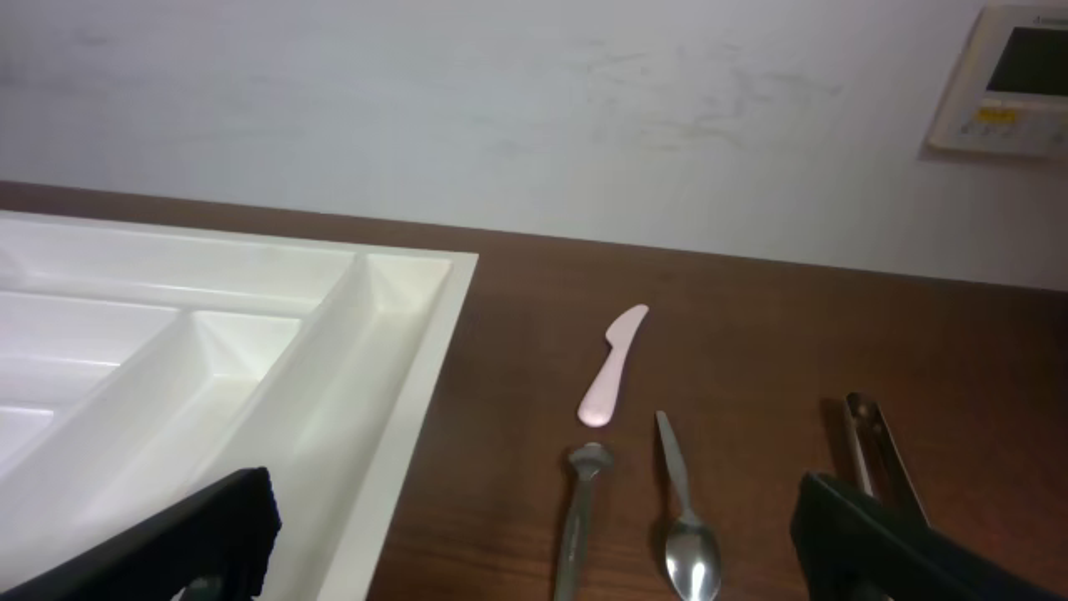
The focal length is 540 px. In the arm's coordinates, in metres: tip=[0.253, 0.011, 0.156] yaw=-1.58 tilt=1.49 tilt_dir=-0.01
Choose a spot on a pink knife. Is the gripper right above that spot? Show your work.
Pink knife: at (611, 368)
Spot straight below the gripper: below the image
Error right in the image ≈ 0.071 m
Error up in the image ≈ 0.265 m
Image right, in the arm's axes = (cos(yaw), sin(yaw)) = (cos(-1.58), sin(-1.58)) = (-0.009, -1.000)
Image up, in the arm's axes = (-sin(yaw), cos(yaw)) = (1.000, -0.009)
Move = error right × image right + error up × image up = 0.071 × (-0.009, -1.000) + 0.265 × (1.000, -0.009) = (0.264, -0.073) m
Goal = tip + move = (0.253, 0.011) + (0.264, -0.073) = (0.517, -0.062) m
Length of the move = √(0.264² + (-0.073)²) = 0.274 m
Lined up (within 0.02 m)? 0.274 ≥ 0.02, so no
